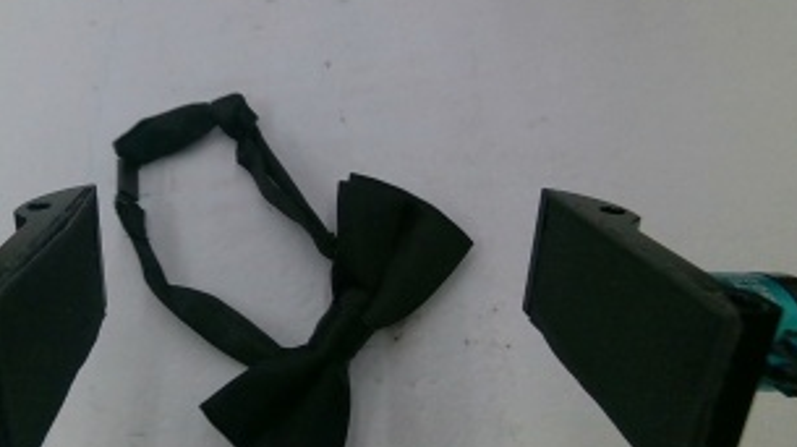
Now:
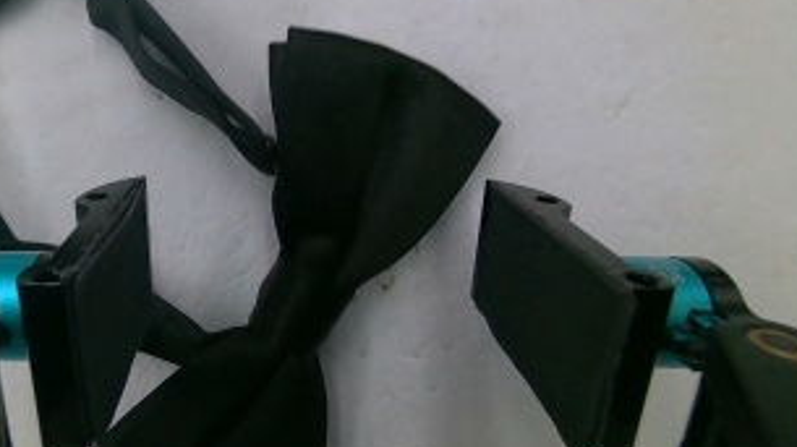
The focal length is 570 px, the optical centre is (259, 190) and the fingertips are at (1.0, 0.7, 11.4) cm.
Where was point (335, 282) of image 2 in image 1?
[363, 321]
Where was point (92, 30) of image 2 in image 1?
[236, 166]
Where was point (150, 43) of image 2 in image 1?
[270, 177]
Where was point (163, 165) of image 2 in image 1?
[266, 249]
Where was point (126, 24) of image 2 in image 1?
[258, 165]
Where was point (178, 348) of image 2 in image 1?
[254, 356]
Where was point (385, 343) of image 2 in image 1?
[392, 376]
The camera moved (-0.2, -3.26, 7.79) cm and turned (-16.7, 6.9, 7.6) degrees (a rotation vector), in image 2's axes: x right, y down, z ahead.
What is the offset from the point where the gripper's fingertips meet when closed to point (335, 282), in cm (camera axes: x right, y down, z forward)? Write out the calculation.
Same point in image 1: (363, 321)
Lens distortion: small
Corrected for the turn = (363, 321) rotated by (16.7, -6.9, -7.6) degrees = (297, 142)
Shift in y = 142 - 282 = -140 px
Pixels from centre = 142 - 190 = -48 px
Depth = (focal length · move down - pixels from centre · move ahead) / shift = (570 · (-3.26) - (-48) · 7.79) / (-140) = (-1858.2 - (-373.92)) / (-140) = -1484.28 / (-140) = 10.6 cm
Right of the camera = (x - centre x) · depth / focal length = (335 - 259) · 10.6 / 570 = 1.4 cm
Down from the camera = (y - centre y) · depth / focal length = (282 - 190) · 10.6 / 570 = 1.7 cm
From the fingertips = (right, down, depth) - fingertips = (1.4, 1.7, 10.6) - (1.0, 0.7, 11.4) = (0.4, 1.0, -0.8) cm
If I closed now, would that point be between the fingertips? yes
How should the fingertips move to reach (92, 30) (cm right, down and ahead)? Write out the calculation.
Same point in image 1: (236, 166)
Lens distortion: small
Corrected for the turn = (236, 166) rotated by (16.7, -6.9, -7.6) degrees = (148, 0)
Shift in x = 148 - 92 = 56 px
Pixels from centre = 148 - 259 = -111 px
Depth = (focal length · move right - pixels from centre · move ahead) / shift = (570 · (-0.2) - (-111) · 7.79) / 56 = (-114 - (-864.69)) / 56 = 750.69 / 56 = 13.4 cm
Right of the camera = (x - centre x) · depth / focal length = (92 - 259) · 13.4 / 570 = -3.9 cm
Down from the camera = (y - centre y) · depth / focal length = (30 - 190) · 13.4 / 570 = -3.8 cm
From the fingertips = (right, down, depth) - fingertips = (-3.9, -3.8, 13.4) - (1.0, 0.7, 11.4) = (-4.9, -4.5, 2.0) cm
If I closed now, would that point be between the fingertips? no
